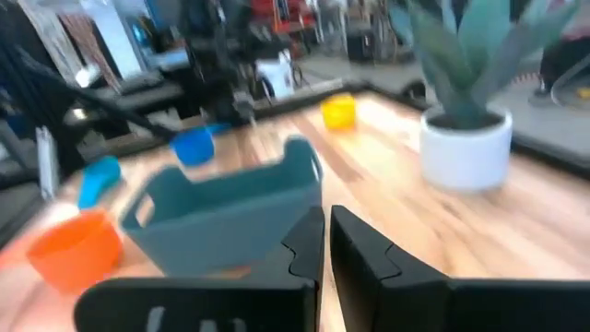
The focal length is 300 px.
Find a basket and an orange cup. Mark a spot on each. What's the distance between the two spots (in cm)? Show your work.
Basket: at (222, 218), depth ≈ 26.9 cm
Orange cup: at (75, 254), depth ≈ 30.9 cm
Gap in the image plane ≈ 17.1 cm
Depth gap = 30.9 − 26.9 = 4.0 cm
Total distance = √(gap in the image plane² + depth gap²) = √(17.1² + 4.0²) = 17.6 cm
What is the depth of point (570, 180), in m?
0.34
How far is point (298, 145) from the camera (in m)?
0.38
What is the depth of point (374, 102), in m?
0.70
